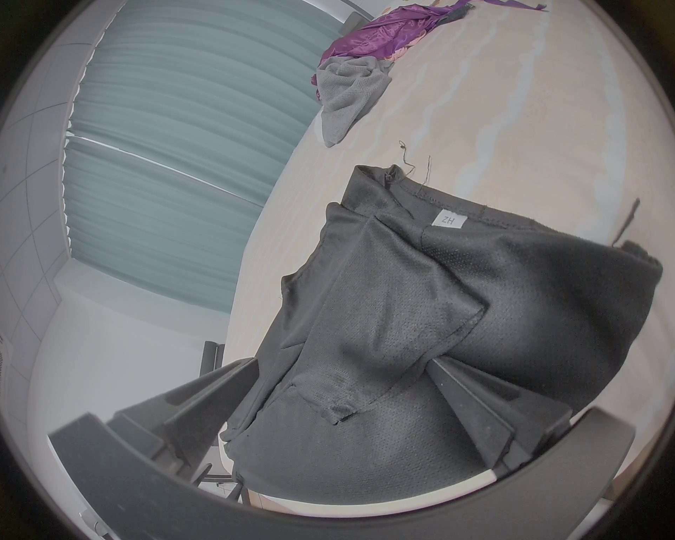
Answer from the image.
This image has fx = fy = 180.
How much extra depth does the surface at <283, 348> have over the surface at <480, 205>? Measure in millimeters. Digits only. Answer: 107
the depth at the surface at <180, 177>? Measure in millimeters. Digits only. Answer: 1148
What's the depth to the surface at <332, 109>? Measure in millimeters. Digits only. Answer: 277
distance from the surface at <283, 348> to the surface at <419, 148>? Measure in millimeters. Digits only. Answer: 240
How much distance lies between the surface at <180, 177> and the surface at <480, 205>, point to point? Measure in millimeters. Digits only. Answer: 1924
